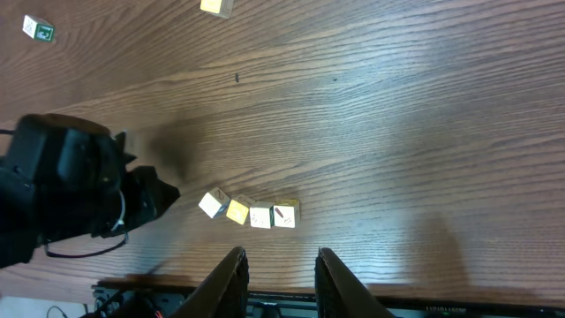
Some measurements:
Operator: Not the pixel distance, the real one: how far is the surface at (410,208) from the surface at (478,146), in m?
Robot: About 0.107 metres apart.
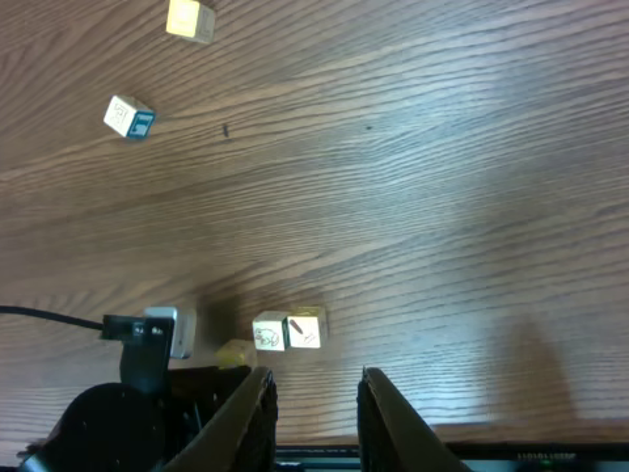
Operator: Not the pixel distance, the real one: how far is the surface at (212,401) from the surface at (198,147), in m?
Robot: About 0.242 metres apart.
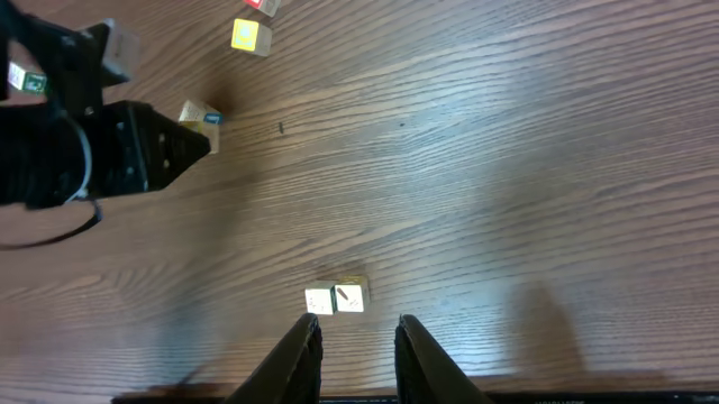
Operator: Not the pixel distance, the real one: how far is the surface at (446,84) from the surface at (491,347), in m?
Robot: About 0.280 metres apart.
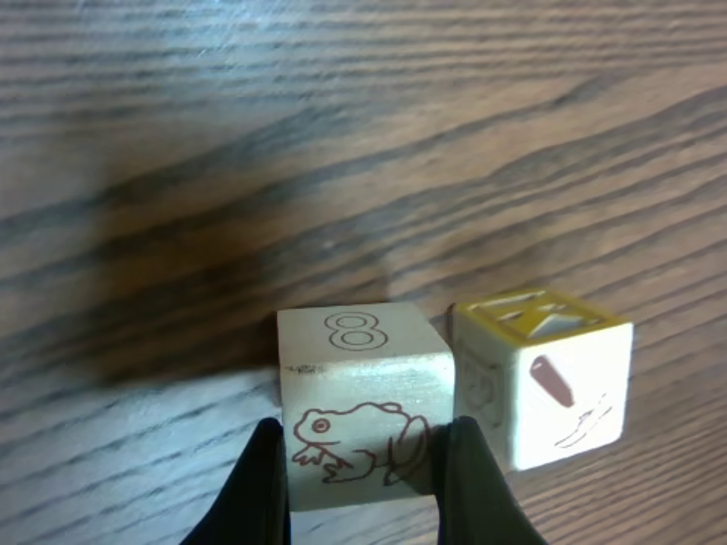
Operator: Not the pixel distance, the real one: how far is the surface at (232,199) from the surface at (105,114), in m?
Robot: About 0.028 metres apart.
